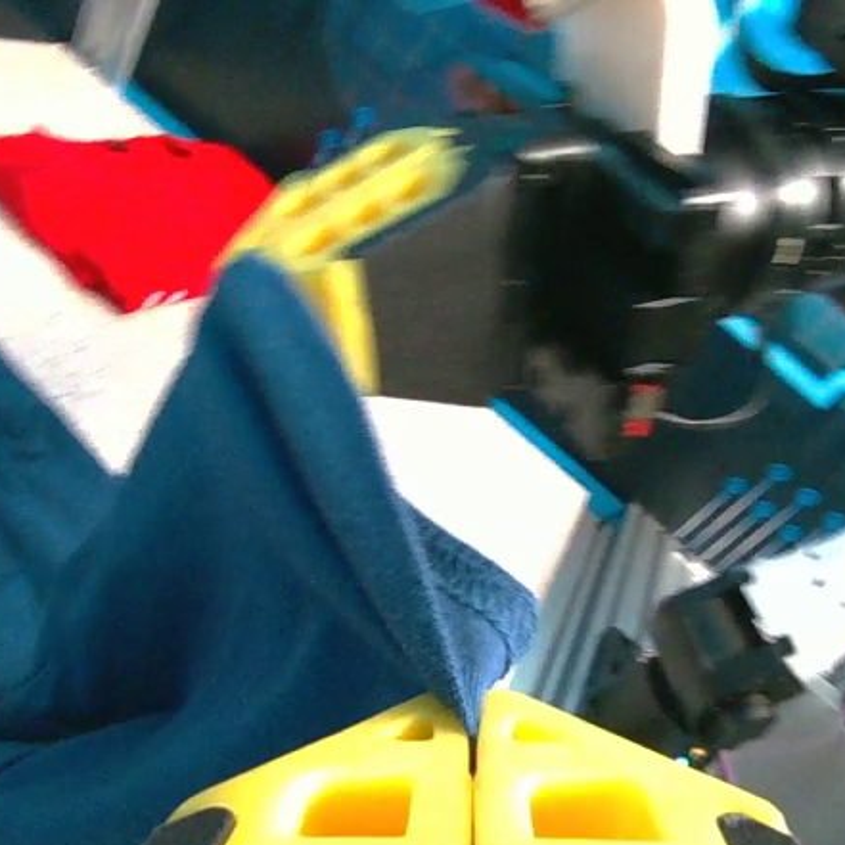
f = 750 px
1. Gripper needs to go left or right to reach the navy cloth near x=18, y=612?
Left.
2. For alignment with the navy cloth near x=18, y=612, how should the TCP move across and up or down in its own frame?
7.3in to the left; 4.7in down.
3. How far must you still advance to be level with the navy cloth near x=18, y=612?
About 6.7in.
